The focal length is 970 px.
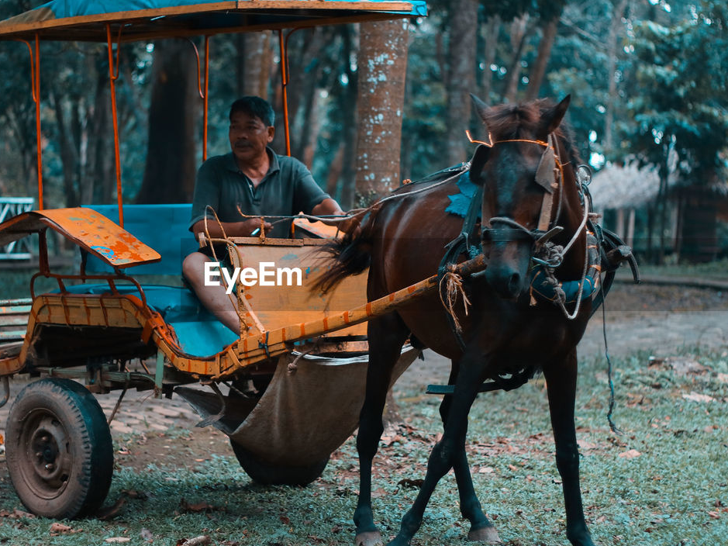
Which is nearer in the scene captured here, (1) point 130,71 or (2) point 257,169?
(2) point 257,169

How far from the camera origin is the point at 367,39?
785cm

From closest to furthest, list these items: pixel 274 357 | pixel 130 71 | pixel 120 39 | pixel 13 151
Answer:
pixel 274 357, pixel 120 39, pixel 130 71, pixel 13 151

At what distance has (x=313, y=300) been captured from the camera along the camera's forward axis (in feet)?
18.1

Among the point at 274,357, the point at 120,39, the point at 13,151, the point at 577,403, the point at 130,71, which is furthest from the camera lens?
the point at 13,151

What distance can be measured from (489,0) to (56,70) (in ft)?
42.4

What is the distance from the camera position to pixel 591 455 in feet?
22.7

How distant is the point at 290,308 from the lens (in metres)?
5.40

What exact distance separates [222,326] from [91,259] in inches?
64.6

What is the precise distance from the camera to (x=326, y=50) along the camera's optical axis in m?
24.8

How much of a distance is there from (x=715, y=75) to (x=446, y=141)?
12821mm

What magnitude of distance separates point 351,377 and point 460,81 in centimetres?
1053

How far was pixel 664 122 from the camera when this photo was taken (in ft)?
80.0

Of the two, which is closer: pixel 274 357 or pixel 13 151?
pixel 274 357

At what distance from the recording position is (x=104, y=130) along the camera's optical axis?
23696 millimetres

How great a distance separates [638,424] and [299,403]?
13.2 ft

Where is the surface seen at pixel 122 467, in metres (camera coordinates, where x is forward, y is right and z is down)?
(6.44, -1.62, 1.30)

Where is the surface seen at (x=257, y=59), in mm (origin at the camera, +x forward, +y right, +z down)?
(11356, -1252, -2516)

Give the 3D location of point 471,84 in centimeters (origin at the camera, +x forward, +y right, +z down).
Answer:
(1514, 168, -294)

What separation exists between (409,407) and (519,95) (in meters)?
26.8

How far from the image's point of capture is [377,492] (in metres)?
5.99

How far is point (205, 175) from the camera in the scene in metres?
5.65

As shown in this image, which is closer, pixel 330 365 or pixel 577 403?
pixel 330 365
